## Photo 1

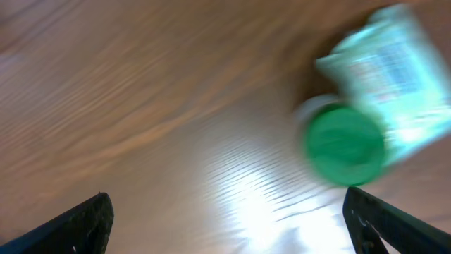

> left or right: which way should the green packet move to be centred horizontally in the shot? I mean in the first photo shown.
left
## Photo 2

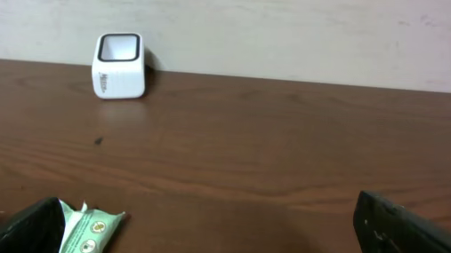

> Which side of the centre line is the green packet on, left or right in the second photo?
left
